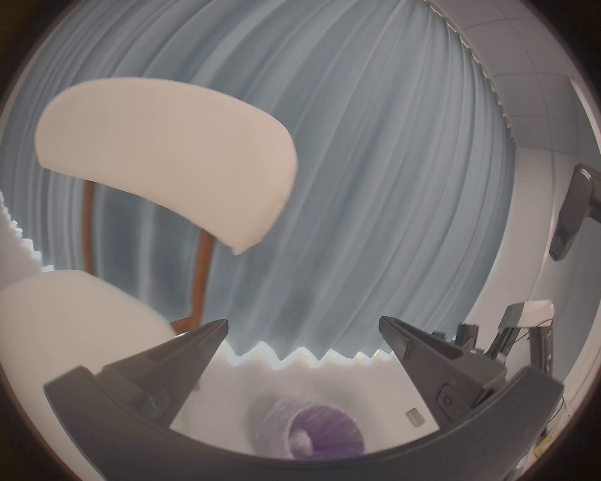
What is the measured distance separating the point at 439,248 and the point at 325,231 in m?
0.676

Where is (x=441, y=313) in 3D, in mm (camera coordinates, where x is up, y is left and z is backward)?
(-542, -1056, -925)

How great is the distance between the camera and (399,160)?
55.6 cm

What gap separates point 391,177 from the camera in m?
0.570

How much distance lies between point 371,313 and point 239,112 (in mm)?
886

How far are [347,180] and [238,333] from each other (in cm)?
68.1

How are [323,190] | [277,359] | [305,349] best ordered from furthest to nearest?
[305,349] > [277,359] > [323,190]

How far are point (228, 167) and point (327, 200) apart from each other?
439mm

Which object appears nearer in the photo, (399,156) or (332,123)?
(332,123)

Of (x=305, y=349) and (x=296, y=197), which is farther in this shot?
(x=305, y=349)

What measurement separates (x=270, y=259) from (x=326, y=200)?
277 mm

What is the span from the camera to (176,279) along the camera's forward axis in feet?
1.490

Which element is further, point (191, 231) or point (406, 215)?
point (406, 215)

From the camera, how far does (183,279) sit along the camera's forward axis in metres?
0.461

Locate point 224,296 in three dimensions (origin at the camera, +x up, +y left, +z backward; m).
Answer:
(-0.193, 0.272, -0.524)

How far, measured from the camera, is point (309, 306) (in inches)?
22.70

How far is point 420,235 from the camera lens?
64.7 cm

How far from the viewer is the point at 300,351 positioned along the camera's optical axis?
2.535 ft

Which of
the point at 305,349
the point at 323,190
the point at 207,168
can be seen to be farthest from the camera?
the point at 305,349

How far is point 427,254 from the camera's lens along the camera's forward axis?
27.82 inches

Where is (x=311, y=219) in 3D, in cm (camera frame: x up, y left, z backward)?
(7.2, -3.2, -53.5)

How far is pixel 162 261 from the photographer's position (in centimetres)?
39.8

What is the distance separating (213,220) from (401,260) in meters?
0.769
